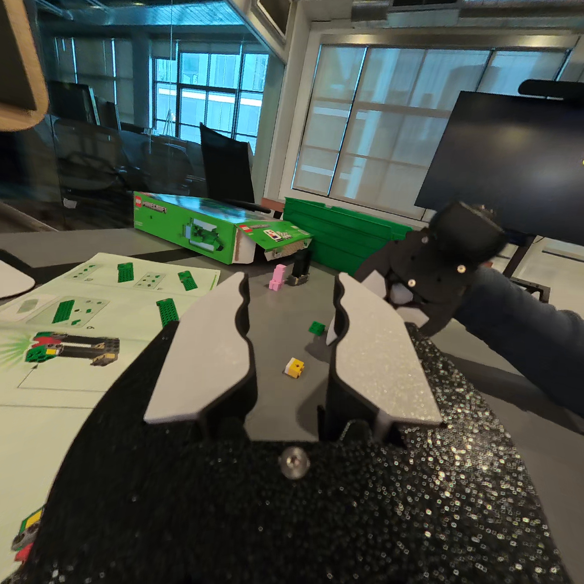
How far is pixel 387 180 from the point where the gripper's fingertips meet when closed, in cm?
428.2

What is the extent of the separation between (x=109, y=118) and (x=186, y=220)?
562.7 centimetres

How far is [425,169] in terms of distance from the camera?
3536 millimetres

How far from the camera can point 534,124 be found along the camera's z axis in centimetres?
198.7

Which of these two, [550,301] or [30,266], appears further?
[550,301]

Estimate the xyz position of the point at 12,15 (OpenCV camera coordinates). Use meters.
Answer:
(-0.273, -0.270, 0.239)

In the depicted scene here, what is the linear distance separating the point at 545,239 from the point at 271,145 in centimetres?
405.2

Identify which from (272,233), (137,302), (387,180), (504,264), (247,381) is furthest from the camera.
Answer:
(387,180)

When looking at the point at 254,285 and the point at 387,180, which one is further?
the point at 387,180

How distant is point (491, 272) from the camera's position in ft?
0.883

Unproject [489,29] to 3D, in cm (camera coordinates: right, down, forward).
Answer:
(226.9, -301.7, 281.5)

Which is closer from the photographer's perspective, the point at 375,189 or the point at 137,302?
the point at 137,302

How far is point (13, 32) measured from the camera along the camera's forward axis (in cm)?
24.1

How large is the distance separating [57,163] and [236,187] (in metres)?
2.377

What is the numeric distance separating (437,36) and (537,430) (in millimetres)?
4599

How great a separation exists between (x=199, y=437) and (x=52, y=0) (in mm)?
6805

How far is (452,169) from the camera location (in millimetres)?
2287

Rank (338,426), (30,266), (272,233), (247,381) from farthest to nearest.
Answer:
(272,233)
(30,266)
(338,426)
(247,381)

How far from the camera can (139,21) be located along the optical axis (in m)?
3.872

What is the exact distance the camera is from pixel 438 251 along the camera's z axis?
0.229 metres

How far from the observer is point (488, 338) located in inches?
11.39

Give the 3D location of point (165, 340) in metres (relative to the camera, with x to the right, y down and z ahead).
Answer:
(-0.043, 0.016, 0.083)

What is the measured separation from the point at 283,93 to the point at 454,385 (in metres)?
4.706

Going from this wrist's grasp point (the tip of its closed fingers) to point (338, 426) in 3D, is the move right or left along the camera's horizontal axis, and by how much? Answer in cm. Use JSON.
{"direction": "right", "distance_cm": 3.5}

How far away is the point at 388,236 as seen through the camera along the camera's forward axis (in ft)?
1.622

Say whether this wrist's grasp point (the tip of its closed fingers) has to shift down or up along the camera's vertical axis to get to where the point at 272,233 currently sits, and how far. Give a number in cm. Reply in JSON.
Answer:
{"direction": "up", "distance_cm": 10.4}

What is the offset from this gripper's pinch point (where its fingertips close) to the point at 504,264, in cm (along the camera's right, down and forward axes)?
(266.7, -33.3, 293.6)
